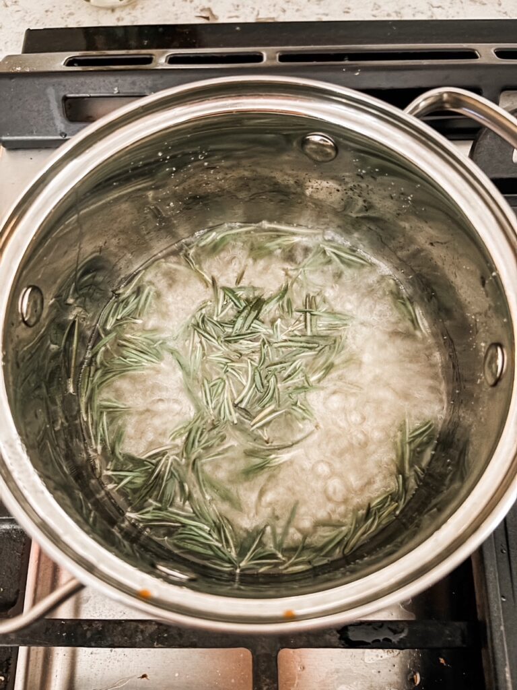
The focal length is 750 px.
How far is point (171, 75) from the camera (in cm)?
35.3
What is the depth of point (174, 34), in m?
0.38
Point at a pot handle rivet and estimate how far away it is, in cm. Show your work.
Position in the image: (493, 364)
Edge pixels: (491, 385), (495, 343)
Span in the image = √((495 - 491)² + (385 - 343)²) = 42 px
Real span ≈ 1.8 cm
Depth = focal length × real span / span in the image = 750 × 1.8 / 42 = 32.1 cm
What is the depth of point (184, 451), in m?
0.36
